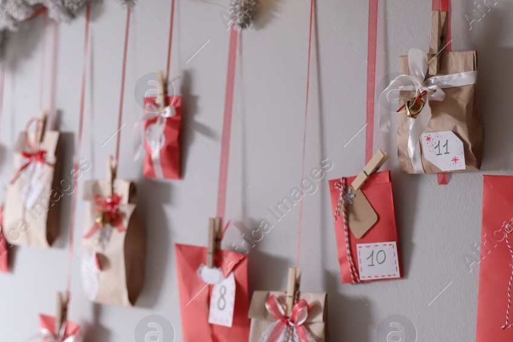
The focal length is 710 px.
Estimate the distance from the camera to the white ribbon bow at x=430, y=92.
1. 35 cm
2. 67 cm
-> 2.
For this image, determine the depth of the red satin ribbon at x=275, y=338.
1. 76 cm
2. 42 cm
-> 1.
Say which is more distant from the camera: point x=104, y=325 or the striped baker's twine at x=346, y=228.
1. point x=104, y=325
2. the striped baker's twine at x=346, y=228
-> 1.
